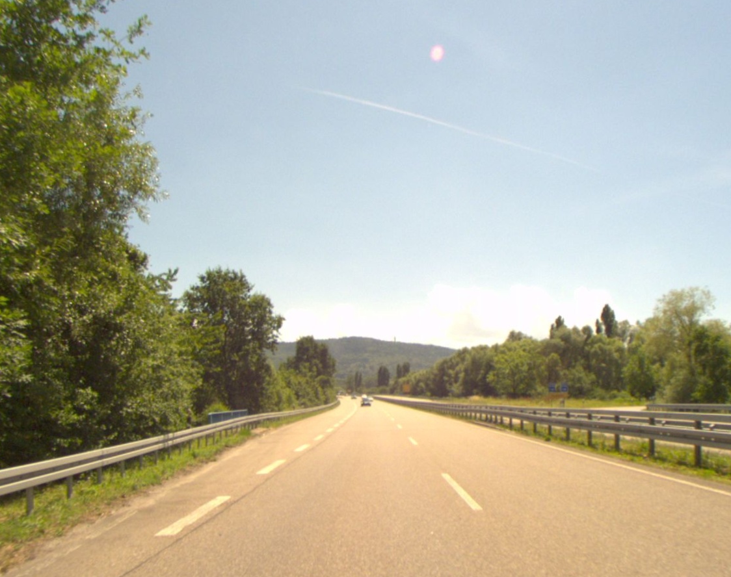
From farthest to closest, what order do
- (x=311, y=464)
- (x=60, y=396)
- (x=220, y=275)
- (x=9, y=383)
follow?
(x=220, y=275) → (x=311, y=464) → (x=60, y=396) → (x=9, y=383)

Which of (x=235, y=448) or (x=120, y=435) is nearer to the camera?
(x=120, y=435)

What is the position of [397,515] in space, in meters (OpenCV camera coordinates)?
(0.45, 3.22, 7.99)

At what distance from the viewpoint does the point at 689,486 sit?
380 inches

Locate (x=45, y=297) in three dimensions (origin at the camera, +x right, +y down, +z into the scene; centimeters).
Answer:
(-644, 23, 1219)

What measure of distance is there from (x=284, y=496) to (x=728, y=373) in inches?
1782

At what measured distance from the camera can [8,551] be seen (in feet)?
20.0

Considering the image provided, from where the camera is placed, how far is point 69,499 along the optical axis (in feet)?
31.1

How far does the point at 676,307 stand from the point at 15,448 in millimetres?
52048

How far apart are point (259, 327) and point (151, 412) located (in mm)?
30319

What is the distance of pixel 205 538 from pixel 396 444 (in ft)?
45.4

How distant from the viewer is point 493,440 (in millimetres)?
20320

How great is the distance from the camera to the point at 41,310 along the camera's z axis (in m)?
10.3

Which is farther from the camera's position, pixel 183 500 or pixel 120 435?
pixel 120 435

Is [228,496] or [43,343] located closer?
[228,496]

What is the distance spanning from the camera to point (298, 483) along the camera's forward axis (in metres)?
11.5

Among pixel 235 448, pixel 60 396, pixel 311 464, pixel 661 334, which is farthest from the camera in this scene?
pixel 661 334

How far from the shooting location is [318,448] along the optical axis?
19.9m

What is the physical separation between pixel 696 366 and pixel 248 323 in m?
38.6

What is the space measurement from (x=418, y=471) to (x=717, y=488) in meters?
5.74

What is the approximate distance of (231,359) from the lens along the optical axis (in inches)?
1775

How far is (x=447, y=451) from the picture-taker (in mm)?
16913

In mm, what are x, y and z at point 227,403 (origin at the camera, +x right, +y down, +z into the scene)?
(-10704, 8927, 45041)
